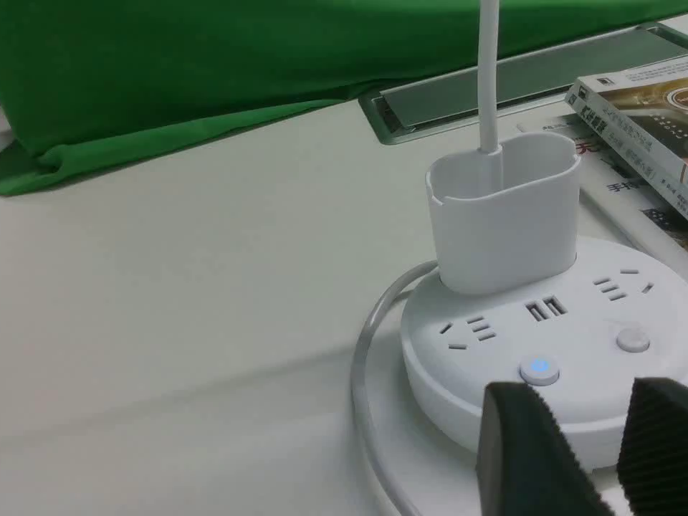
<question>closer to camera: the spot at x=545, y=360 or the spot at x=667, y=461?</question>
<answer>the spot at x=667, y=461</answer>
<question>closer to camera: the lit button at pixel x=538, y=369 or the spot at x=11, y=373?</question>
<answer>the lit button at pixel x=538, y=369</answer>
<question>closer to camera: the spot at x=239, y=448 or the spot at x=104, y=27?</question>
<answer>the spot at x=239, y=448</answer>
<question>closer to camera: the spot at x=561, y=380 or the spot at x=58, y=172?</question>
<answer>the spot at x=561, y=380</answer>
